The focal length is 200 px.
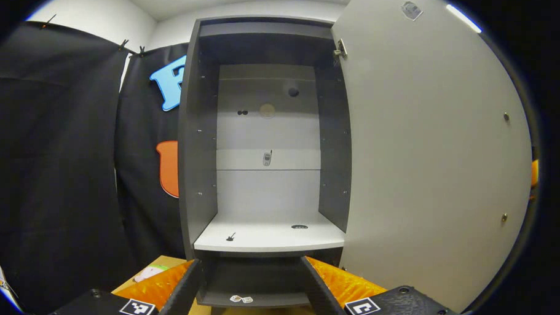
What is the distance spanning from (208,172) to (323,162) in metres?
0.34

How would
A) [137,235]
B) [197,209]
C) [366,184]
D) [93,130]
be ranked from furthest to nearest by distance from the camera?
[137,235]
[93,130]
[197,209]
[366,184]

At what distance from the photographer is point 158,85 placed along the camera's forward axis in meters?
0.79

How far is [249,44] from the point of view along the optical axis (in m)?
0.45

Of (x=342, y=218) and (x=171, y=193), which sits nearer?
(x=342, y=218)

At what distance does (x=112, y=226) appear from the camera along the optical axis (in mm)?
596

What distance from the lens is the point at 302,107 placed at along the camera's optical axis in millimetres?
630

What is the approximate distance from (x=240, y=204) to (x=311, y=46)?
58.4cm

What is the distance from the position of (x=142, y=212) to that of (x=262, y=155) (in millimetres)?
669

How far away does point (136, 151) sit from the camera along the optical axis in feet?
2.38

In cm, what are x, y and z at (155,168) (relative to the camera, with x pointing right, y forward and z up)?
(-55.6, 74.2, -4.6)

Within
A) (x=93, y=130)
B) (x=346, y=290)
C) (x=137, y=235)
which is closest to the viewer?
(x=346, y=290)

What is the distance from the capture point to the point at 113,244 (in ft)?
1.88

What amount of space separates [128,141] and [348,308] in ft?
3.31

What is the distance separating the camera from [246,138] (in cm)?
60.3

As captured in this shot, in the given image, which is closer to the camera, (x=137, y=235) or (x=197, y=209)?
(x=197, y=209)

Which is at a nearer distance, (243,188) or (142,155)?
(243,188)

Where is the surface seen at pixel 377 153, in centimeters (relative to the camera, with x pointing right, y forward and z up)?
(15.7, 28.4, 1.1)

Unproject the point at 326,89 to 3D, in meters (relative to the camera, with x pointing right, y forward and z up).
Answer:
(0.142, 0.535, 0.230)

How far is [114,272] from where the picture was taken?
1.717 feet

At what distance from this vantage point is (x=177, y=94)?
31.65 inches

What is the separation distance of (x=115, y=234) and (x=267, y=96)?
3.178 ft

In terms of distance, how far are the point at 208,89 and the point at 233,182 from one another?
1.067ft
